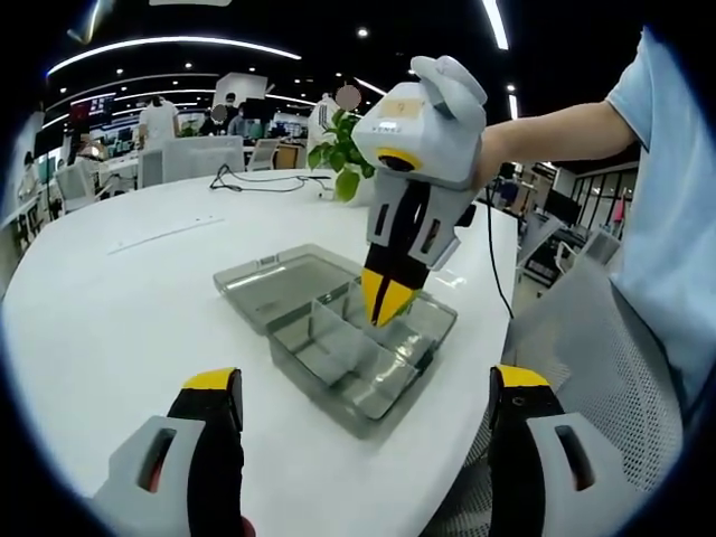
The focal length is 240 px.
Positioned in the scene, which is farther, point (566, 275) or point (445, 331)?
point (566, 275)

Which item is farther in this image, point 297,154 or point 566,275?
point 297,154

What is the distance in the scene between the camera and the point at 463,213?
0.504 ft

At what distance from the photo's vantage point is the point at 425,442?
14.9cm

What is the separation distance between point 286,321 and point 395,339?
0.121m

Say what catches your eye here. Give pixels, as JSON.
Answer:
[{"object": "box", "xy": [336, 394]}]

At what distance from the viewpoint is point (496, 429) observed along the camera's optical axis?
0.060 metres

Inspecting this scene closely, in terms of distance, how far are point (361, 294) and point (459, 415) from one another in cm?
17.3

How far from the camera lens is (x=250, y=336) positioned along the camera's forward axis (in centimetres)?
21.3

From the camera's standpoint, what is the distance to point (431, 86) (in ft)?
0.323

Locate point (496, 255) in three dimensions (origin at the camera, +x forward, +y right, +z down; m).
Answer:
(0.592, 0.372, -0.033)

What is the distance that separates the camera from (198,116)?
354.3 centimetres

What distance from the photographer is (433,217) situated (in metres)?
0.162

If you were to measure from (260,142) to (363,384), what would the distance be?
2806mm

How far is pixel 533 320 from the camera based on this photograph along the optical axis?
28.1 cm

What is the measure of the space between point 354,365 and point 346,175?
54.8 cm

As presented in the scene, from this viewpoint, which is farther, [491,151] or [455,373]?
[455,373]

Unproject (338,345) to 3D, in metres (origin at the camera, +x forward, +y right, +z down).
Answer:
(0.217, -0.024, 0.074)
